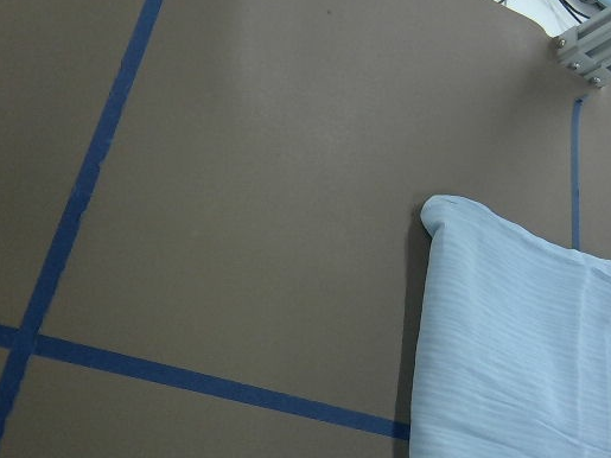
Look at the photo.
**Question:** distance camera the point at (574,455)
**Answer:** 41.2 centimetres

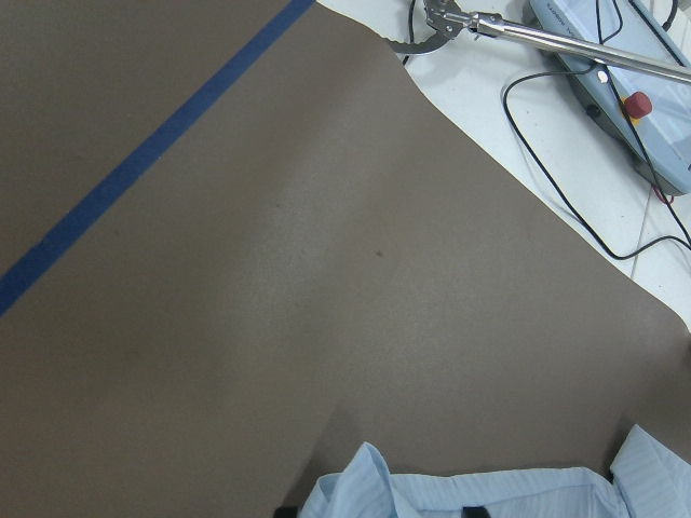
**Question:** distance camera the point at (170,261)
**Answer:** 22.0 centimetres

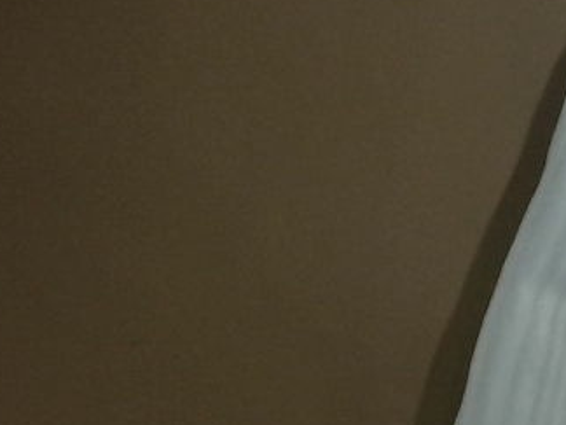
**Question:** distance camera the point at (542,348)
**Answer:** 15.7 centimetres

